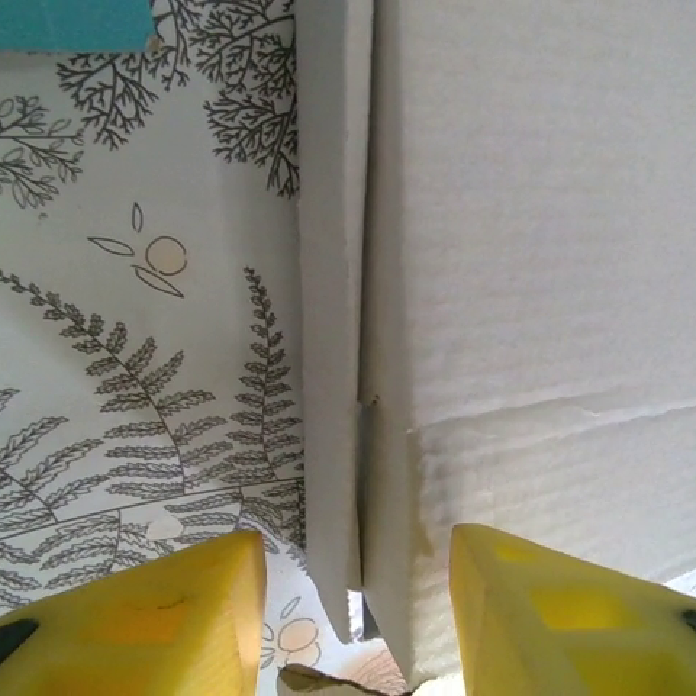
camera range to the paper box at 583,319:
12.3 centimetres
fingertip aim correction toward the paper box at 583,319:
right 4.9 centimetres and up 2.4 centimetres
